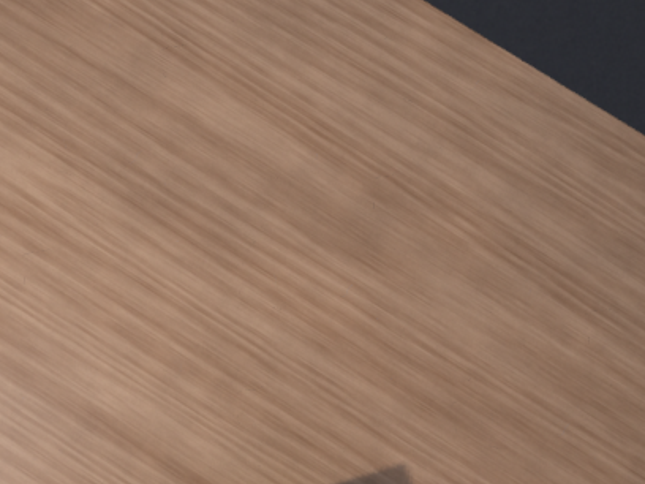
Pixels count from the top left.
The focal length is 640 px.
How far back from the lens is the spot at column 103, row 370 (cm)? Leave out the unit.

38.9

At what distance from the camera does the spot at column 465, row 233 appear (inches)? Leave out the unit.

16.8

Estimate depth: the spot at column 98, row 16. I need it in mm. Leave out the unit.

414

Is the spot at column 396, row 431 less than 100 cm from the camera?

Yes

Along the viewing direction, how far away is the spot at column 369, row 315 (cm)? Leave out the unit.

41.2

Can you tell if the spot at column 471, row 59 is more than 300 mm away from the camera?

Yes

